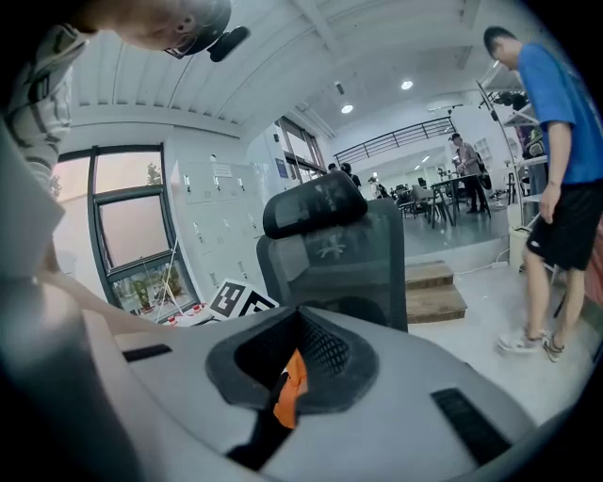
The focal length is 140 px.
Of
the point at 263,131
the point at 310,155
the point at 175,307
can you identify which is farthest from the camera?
the point at 310,155

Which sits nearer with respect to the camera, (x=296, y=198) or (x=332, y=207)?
(x=332, y=207)

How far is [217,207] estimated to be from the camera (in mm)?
1234

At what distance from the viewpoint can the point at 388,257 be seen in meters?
0.376

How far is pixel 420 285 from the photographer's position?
3.403ft

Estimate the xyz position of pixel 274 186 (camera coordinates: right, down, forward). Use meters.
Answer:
(-0.485, -1.005, 2.609)

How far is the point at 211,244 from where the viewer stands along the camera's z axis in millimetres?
1146

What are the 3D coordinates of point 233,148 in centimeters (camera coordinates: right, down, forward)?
(-109.0, -148.9, 197.2)

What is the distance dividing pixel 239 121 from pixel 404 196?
477.7cm

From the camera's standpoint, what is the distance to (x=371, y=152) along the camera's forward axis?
4.289 metres

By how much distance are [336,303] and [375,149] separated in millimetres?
5648

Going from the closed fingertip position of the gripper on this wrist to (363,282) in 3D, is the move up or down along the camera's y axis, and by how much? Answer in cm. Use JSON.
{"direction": "down", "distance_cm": 8.1}

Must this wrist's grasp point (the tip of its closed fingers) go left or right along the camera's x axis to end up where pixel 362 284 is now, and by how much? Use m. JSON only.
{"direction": "right", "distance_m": 0.198}

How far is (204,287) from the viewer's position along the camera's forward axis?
1162mm

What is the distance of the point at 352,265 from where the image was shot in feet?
1.397

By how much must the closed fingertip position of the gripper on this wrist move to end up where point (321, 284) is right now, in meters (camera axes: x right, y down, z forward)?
(0.080, 0.101, 0.360)

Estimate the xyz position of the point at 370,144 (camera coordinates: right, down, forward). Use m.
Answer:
(2.478, -3.331, 4.158)

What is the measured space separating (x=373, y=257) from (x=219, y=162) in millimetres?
1655

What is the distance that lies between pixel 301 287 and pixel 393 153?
5.658 metres

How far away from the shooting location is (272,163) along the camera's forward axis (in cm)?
267.6

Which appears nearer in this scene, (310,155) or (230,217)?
(230,217)

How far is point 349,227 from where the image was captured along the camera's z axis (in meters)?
0.436

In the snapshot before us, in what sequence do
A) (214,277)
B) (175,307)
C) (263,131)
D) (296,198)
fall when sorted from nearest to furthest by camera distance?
(296,198) < (214,277) < (175,307) < (263,131)

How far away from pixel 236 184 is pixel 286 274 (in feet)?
4.420

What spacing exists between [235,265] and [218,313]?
1.238 metres

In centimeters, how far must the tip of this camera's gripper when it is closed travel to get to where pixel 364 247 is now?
36.8
